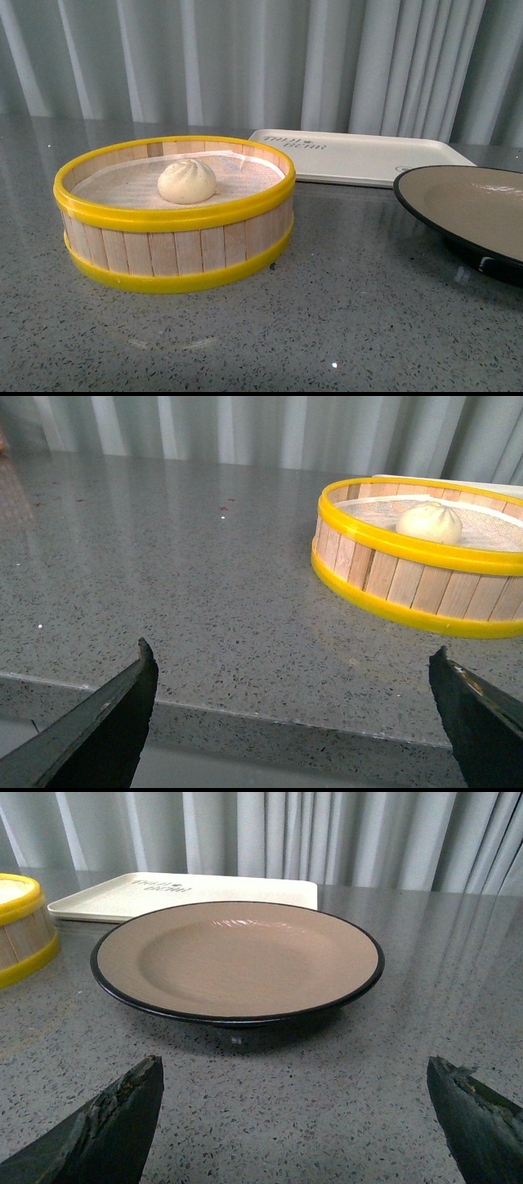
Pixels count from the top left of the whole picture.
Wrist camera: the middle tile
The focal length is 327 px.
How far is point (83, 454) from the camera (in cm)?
81.0
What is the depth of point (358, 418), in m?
0.69
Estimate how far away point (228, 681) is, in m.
0.19
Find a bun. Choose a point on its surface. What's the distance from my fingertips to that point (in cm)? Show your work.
Where the fingertips would meet: pixel (289, 665), depth: about 10.2 cm
Bun: pixel (431, 522), depth: about 29.4 cm
Ahead = object depth - fingertip depth = 29.4 - 10.2 = 19.2 cm
Right of the fingertips: about 14.6 cm
Down from the fingertips: about -8.9 cm
Distance = sqrt(ahead^2 + right^2 + down^2) = sqrt(19.2^2 + 14.6^2 + (-8.9)^2) = 25.7 cm
